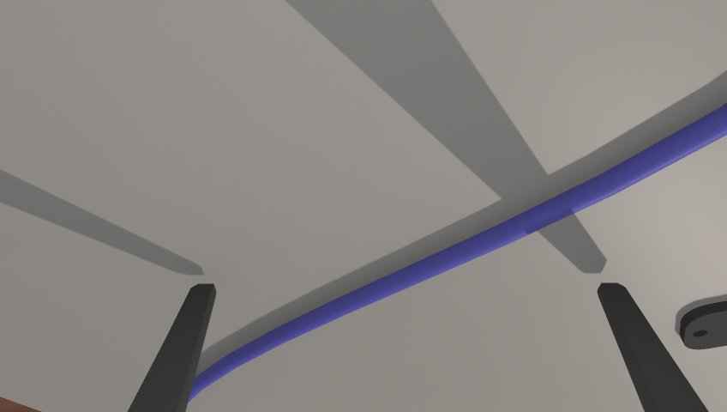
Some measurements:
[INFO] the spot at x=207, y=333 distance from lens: 6.2in
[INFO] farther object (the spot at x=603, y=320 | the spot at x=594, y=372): the spot at x=594, y=372
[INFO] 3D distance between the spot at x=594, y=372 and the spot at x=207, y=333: 5.3in
